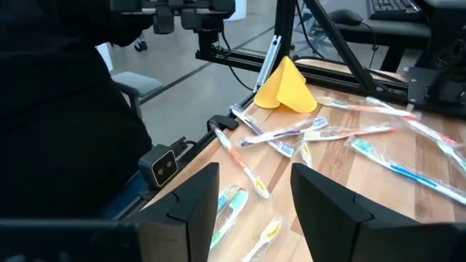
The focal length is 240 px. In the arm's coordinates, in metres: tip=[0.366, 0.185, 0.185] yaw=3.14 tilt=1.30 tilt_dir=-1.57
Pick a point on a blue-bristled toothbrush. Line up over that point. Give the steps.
Blue-bristled toothbrush: at (360, 145)
Where the gripper would land: below the picture
Gap right in the picture ≈ 0.209 m
Gap up in the picture ≈ 0.242 m
Picture right, in the arm's axes = (cos(yaw), sin(yaw)) = (cos(3.14), sin(3.14)) = (-1.000, 0.002)
Picture up, in the arm's axes = (-sin(yaw), cos(yaw)) = (-0.002, -1.000)
Move = gap right × picture right + gap up × picture up = 0.209 × (-1.000, 0.002) + 0.242 × (-0.002, -1.000) = (-0.209, -0.242) m
Goal = tip + move = (0.366, 0.185) + (-0.209, -0.242) = (0.157, -0.057) m
Distance to move = √((-0.209)² + (-0.242)²) = 0.320 m
Already lined up (within 0.02 m)? 0.320 ≥ 0.02, so no
